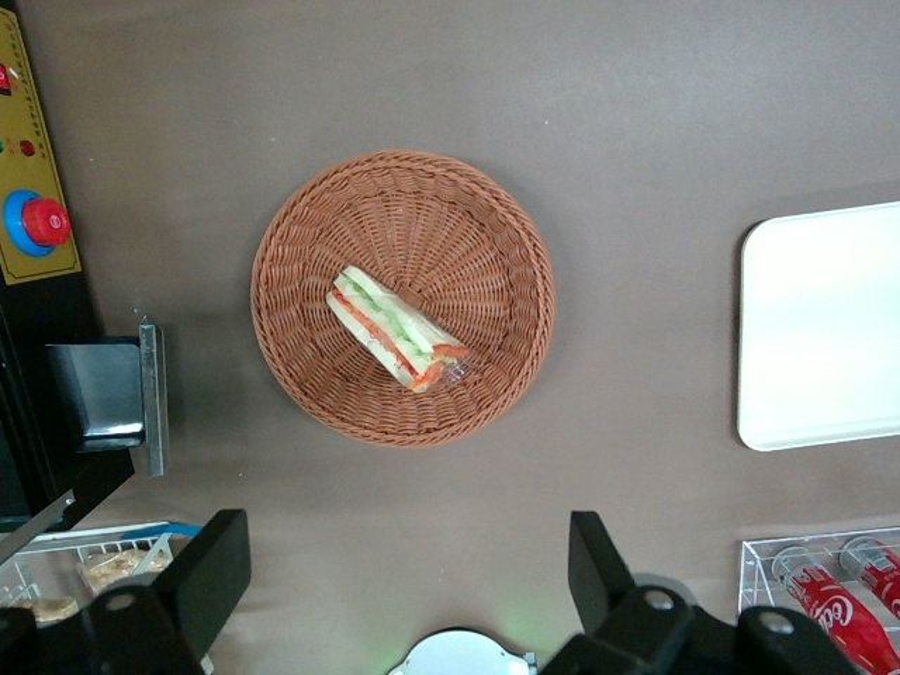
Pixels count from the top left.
[request] What distance separates the sandwich at (x=401, y=338) from the basket at (x=416, y=218)? No need to be exact. Don't use digits.
[reply] One hundred thirty-three millimetres.
[request] From this vantage point, how far off is the basket? No need to be exact. Don't use digits.
[reply] Five hundred forty-two millimetres.
[request] Would the basket make it through a 100 millimetres-wide passage?
[reply] No.
[request] What depth does the camera see the sandwich at (x=401, y=338) at? No need to be exact. Don't use digits.
[reply] Four hundred eighty-five millimetres.
[request] Please work out how wide the sandwich at (x=401, y=338) is. No need to be exact. Don't use digits.
[reply] Fifty-eight millimetres.
